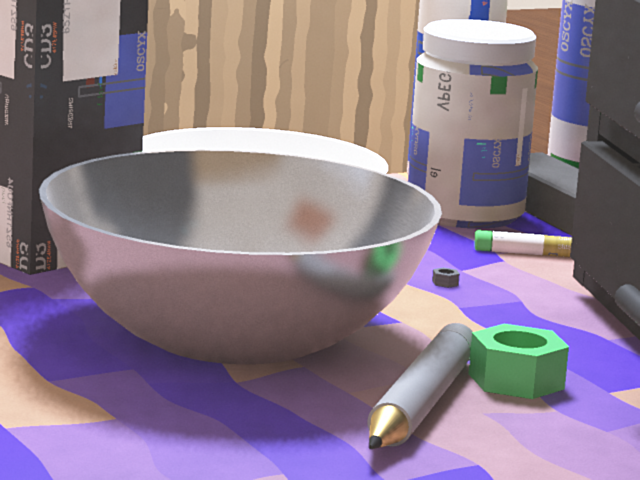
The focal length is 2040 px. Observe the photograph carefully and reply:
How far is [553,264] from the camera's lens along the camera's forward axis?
3.640ft

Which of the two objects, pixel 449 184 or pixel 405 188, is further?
pixel 449 184

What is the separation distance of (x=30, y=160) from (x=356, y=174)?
0.162 meters

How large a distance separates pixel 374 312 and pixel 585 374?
0.343 feet

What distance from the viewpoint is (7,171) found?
103.1cm

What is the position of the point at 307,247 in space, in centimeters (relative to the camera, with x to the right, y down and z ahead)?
(-0.6, 0.4, 101.5)

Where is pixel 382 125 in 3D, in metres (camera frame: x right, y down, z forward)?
(0.051, -0.094, 1.675)

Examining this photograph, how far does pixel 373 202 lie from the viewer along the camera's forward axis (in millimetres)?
1003

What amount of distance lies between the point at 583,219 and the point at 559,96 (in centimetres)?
25.3

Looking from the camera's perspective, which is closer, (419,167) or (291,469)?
(291,469)

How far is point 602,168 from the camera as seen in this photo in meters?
1.009

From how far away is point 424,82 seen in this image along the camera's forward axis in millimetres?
1159

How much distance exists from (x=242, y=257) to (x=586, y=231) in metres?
0.244

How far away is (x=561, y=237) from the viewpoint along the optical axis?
3.681 ft

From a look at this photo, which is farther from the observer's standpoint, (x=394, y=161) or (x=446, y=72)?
(x=394, y=161)

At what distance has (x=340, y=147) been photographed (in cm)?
118.9

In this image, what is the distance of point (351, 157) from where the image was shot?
1.181 m

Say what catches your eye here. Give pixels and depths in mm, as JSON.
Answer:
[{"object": "nut", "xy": [445, 277], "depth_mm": 1054}]
